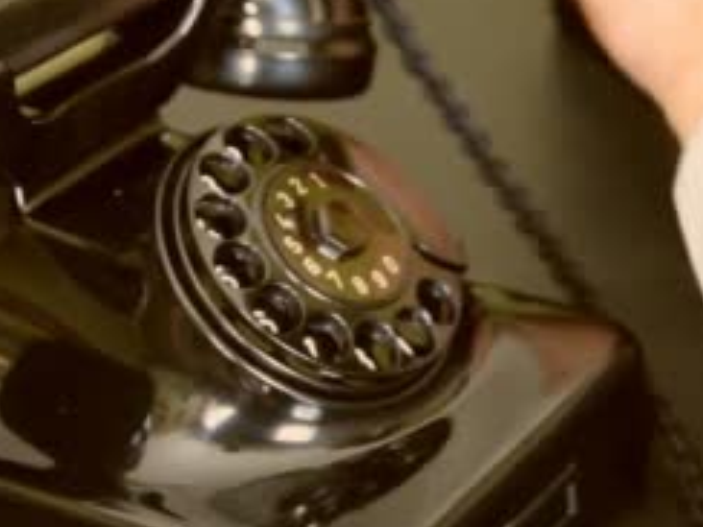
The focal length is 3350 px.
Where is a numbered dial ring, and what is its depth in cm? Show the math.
Position in the image: (312, 257)
Opposite edges: (185, 154), (433, 364)
Span in the image = sqrt((433 - 185)^2 + (364 - 154)^2) = 325 px
True span ≈ 9.0 cm
Distance = focal length * true span / span in the image = 3350 * 9.0 / 325 = 92.8 cm
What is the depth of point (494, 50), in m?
1.181
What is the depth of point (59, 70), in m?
0.934
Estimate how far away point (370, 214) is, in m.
0.957
